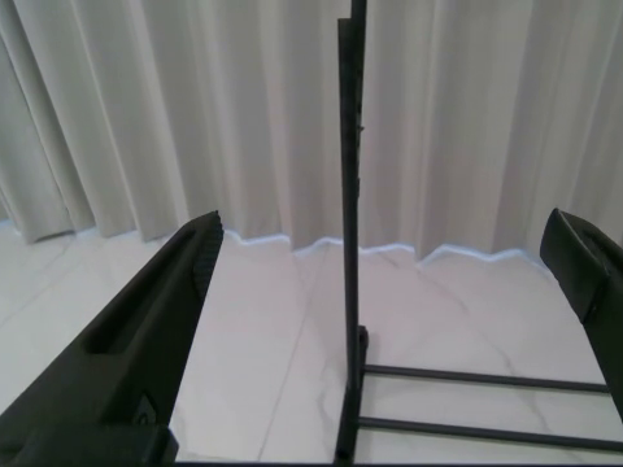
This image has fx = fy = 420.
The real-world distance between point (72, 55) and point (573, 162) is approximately 56.9 in.
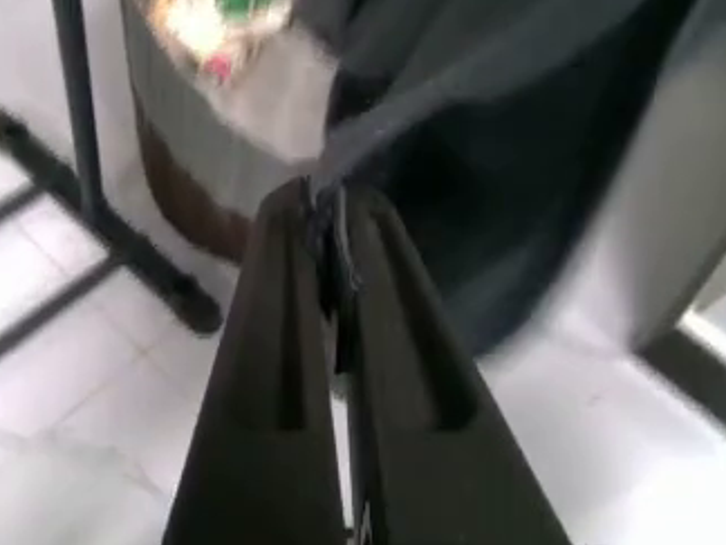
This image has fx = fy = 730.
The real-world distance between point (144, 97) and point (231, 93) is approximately 9.6 in.
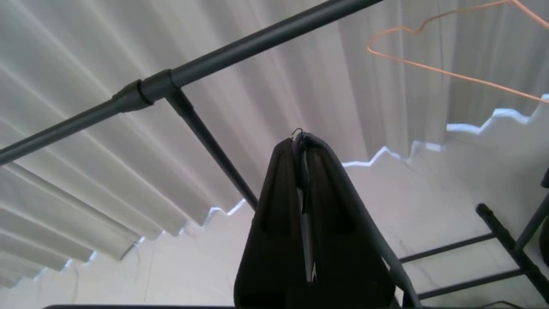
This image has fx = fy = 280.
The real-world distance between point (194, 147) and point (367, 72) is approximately 31.5 in.
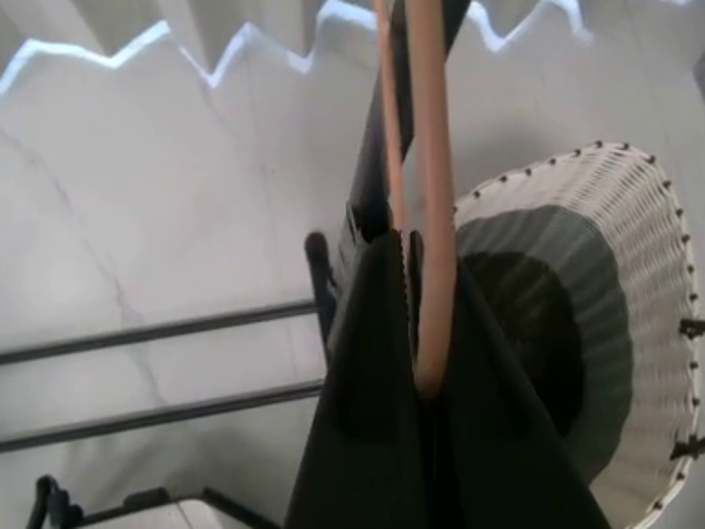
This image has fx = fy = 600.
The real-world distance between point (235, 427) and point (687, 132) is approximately 41.1 in.
